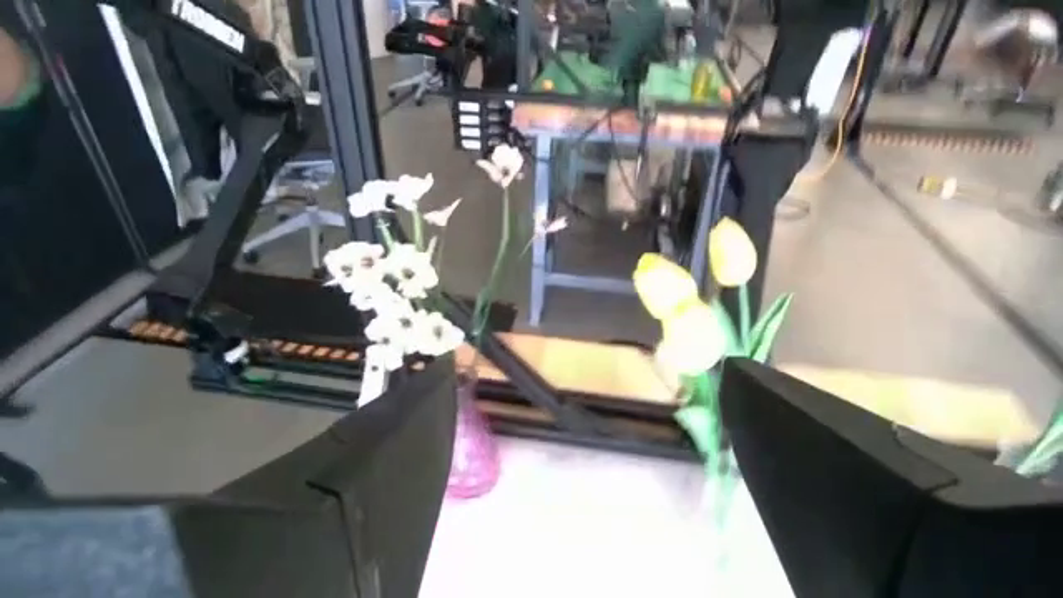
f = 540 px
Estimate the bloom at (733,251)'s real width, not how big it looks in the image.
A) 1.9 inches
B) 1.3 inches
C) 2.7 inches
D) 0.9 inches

B

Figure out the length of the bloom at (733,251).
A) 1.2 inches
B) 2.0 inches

B

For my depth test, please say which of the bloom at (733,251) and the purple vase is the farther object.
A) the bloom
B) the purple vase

B

